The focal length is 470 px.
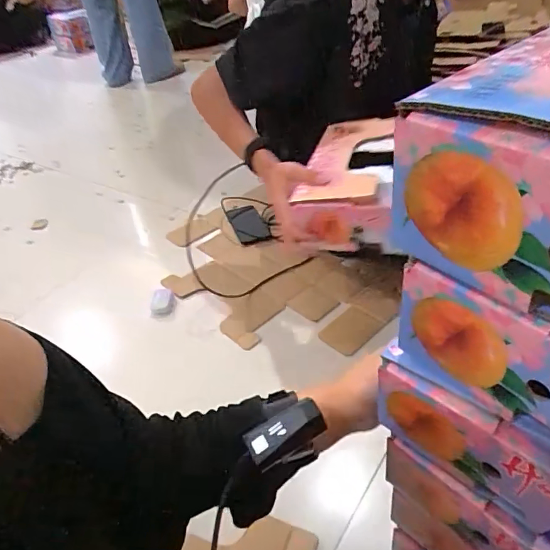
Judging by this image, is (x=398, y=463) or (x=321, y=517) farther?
(x=321, y=517)

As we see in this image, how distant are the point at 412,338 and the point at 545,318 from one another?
108 mm

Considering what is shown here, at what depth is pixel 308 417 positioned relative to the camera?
393 millimetres

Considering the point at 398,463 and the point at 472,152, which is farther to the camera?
the point at 398,463

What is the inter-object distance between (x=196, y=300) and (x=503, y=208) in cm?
82.8

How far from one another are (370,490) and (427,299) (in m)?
0.470

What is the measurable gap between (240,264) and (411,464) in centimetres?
72.4

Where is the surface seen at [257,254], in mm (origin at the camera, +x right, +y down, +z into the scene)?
(-42, -48, 1094)

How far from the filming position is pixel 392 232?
0.679 m

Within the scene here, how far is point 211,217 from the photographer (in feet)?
4.025

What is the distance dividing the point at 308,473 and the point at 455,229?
0.544 m

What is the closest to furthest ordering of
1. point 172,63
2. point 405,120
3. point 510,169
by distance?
point 510,169
point 405,120
point 172,63

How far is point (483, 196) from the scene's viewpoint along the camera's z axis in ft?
0.746

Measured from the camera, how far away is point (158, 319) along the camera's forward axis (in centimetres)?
97.7

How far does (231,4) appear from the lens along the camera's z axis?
7.149 feet

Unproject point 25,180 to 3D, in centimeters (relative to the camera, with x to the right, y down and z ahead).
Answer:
(-82.2, -31.1, 154.2)

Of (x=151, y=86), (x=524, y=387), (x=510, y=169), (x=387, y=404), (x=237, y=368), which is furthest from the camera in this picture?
(x=151, y=86)

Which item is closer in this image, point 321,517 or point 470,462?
point 470,462

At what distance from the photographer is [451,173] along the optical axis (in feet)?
0.767

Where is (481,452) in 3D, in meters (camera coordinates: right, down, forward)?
(0.148, 0.127, 0.335)

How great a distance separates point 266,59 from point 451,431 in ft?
2.725

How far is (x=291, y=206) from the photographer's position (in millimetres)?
696

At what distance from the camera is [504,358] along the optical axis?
0.926 feet
